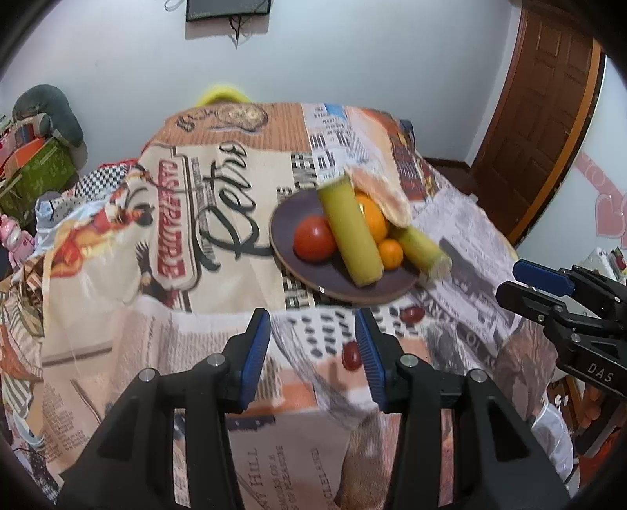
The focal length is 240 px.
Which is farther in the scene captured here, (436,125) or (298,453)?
(436,125)

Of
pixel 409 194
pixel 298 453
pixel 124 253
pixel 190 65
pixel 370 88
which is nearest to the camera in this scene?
pixel 298 453

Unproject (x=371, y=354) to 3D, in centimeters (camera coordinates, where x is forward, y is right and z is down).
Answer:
(8.4, 2.1, 3.8)

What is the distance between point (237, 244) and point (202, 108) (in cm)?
42.0

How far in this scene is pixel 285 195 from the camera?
0.354 metres

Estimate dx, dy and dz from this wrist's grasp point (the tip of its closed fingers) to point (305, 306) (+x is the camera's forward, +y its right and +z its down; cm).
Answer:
(10.3, -0.9, 1.8)

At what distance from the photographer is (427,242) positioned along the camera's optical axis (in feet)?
0.820

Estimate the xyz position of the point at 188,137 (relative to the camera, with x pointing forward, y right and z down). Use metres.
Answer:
(0.393, -0.250, -0.229)

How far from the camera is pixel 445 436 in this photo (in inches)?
5.65

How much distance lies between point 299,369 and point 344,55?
143.9cm

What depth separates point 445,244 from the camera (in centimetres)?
32.4

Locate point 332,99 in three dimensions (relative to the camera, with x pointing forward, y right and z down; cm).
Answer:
(120.0, 10.8, -89.8)

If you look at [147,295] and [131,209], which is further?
[131,209]

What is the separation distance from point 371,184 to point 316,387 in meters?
0.228

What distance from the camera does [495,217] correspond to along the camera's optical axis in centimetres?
154.1

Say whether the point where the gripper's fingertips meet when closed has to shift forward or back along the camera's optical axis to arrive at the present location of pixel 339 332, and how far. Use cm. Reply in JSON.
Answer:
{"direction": "forward", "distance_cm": 8.8}

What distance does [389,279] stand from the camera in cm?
26.4

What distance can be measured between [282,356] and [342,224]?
13.3cm

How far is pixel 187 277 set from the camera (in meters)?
0.238

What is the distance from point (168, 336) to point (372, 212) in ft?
0.812

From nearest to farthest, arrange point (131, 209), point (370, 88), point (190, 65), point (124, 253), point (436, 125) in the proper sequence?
1. point (124, 253)
2. point (131, 209)
3. point (190, 65)
4. point (370, 88)
5. point (436, 125)

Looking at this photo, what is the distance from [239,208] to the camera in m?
0.317

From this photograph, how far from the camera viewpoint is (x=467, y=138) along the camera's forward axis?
1678 mm

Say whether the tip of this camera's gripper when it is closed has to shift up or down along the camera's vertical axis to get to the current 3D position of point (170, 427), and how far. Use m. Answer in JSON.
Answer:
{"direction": "down", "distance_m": 0.020}

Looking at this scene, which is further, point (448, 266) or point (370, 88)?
point (370, 88)

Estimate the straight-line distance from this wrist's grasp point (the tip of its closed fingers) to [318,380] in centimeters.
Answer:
9.1

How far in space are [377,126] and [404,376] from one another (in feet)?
1.908
